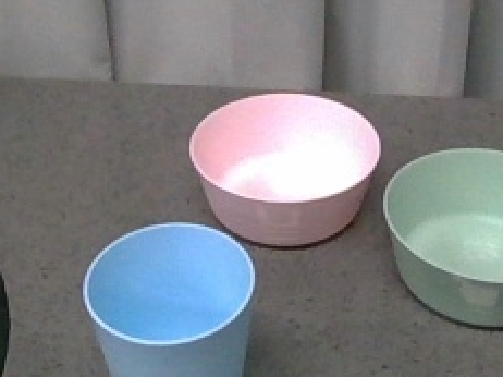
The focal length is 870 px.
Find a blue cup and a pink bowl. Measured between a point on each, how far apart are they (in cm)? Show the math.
Blue cup: pixel (170, 290), depth ≈ 44.1 cm
Pink bowl: pixel (281, 160), depth ≈ 61.0 cm
Offset across the image ≈ 7.9 cm
Depth offset = 61.0 − 44.1 = 16.9 cm
Straight-line distance = √(offset across the image² + depth offset²) = √(7.9² + 16.9²) = 18.7 cm
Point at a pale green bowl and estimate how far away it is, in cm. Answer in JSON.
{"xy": [495, 232], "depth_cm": 54.1}
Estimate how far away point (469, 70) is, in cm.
72.4
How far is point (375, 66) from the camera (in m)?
0.713
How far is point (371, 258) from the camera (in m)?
0.528
